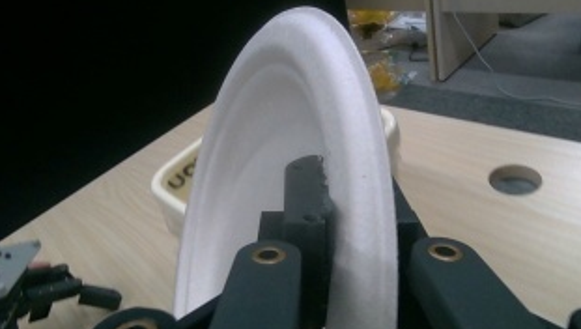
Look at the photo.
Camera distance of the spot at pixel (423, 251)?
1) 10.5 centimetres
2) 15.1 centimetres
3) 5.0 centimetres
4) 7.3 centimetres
4
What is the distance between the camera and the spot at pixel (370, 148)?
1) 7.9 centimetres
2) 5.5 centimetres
1
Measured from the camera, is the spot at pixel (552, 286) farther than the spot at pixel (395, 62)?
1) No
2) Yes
1
